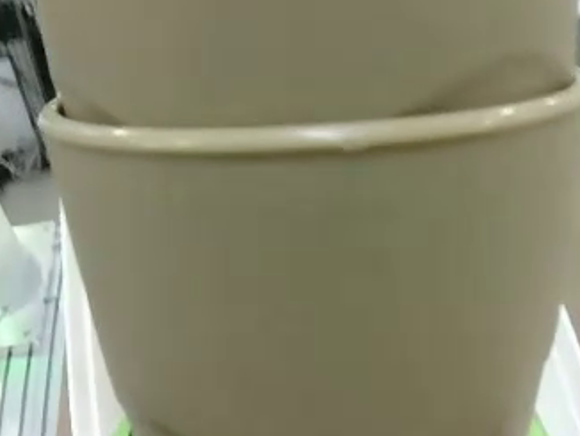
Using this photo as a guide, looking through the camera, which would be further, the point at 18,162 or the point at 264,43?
the point at 18,162

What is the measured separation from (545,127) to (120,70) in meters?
0.044

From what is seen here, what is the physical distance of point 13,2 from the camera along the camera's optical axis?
211.7 centimetres

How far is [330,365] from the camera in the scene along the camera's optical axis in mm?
67

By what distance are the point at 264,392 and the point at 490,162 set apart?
35mm

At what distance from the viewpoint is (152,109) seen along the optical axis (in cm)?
6.0

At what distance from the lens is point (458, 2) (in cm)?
5.5

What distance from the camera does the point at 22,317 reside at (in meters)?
0.817

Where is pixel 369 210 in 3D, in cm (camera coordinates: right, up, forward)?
(0.7, 0.1, 5.9)

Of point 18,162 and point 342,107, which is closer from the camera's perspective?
point 342,107

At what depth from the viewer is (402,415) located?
7.2 cm

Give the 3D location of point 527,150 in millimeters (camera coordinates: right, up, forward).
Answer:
(24, 7, 62)

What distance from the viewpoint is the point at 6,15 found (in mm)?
2177

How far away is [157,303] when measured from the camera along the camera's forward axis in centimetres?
6.9

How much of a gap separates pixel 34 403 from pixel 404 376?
754 millimetres

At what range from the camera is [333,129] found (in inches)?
2.22

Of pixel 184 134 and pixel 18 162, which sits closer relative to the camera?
pixel 184 134

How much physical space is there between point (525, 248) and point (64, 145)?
0.052m

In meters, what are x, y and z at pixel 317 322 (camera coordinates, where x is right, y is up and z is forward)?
(0.003, -0.011, 0.065)

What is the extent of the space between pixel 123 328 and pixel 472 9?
5.4 cm

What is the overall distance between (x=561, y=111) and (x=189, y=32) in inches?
1.56
